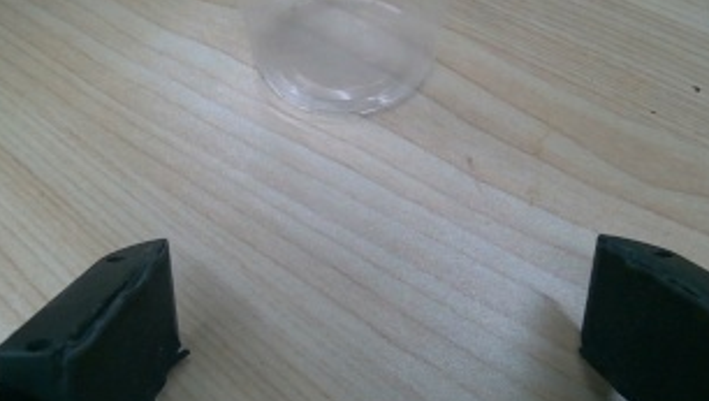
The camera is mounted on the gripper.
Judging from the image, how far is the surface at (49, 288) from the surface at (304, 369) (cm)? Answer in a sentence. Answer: A straight line from the surface at (49, 288) to the surface at (304, 369) would be 5.7 centimeters long.
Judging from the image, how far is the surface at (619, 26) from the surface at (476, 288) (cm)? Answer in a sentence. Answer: A straight line from the surface at (619, 26) to the surface at (476, 288) would be 9.6 centimeters long.
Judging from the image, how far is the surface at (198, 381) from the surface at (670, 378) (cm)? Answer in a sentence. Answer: A straight line from the surface at (198, 381) to the surface at (670, 378) would be 7.8 centimeters long.
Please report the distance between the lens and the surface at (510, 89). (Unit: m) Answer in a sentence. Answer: Seen from the camera, the surface at (510, 89) lies at a depth of 0.136 meters.
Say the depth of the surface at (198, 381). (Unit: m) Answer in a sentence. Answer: From where the picture was taken, the surface at (198, 381) is about 0.094 meters away.
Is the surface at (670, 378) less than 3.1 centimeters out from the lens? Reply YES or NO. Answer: NO.
